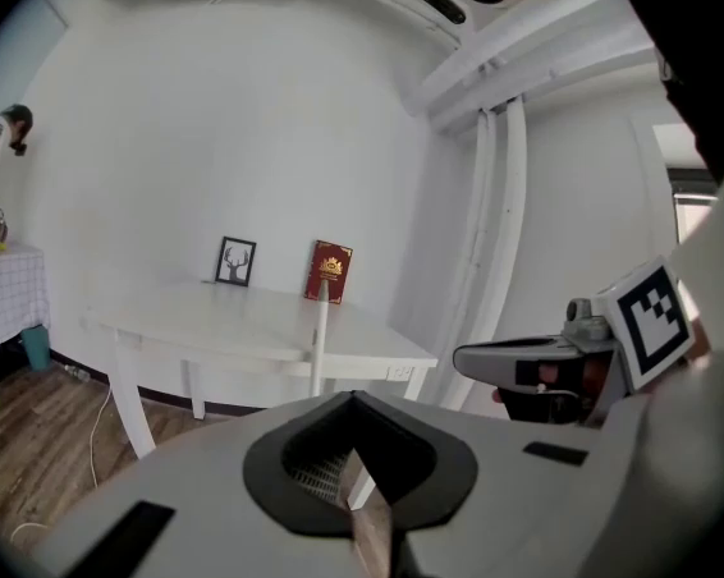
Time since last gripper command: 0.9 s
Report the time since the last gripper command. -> 0.9 s
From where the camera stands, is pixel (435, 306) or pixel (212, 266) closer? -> Pixel (212, 266).
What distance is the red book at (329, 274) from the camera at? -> About 87.2 cm.
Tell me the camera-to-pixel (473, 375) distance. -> About 13.8 cm.
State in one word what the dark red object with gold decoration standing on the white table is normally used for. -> Reading
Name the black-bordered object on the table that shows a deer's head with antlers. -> A picture frame
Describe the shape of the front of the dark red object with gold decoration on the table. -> Rectangular
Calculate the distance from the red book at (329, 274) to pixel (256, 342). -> About 58.1 cm.
